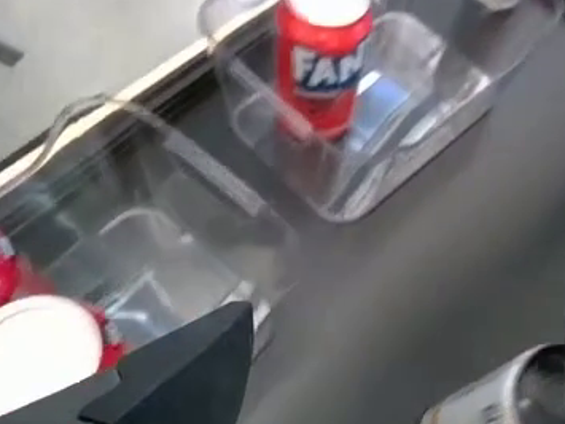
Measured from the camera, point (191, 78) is 18.0 inches away.
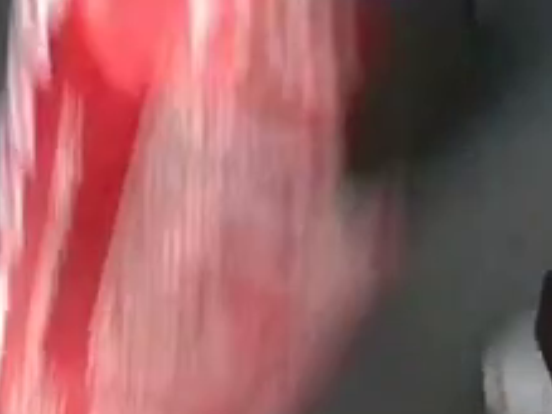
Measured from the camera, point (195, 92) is 4.1 inches away.
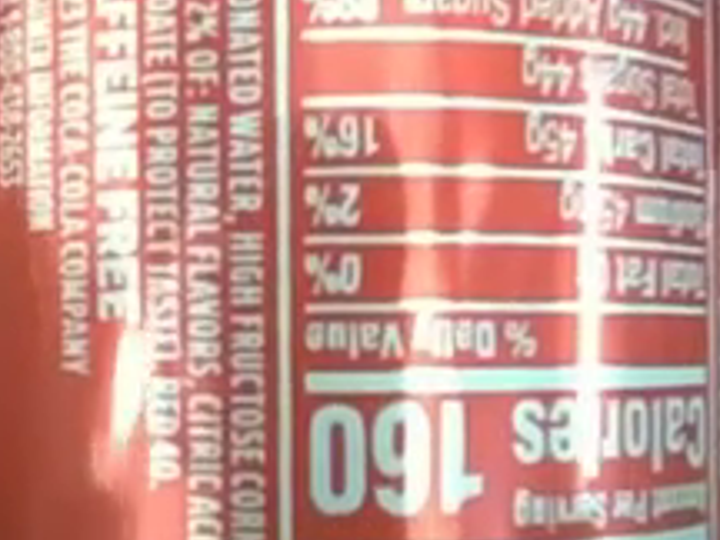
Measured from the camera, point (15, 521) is 2.6 inches away.
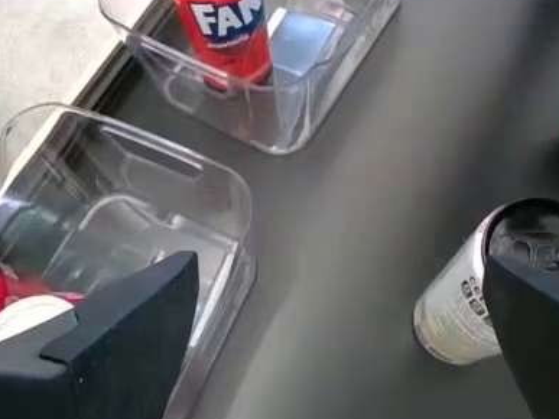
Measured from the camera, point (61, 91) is 58.1 inches away.
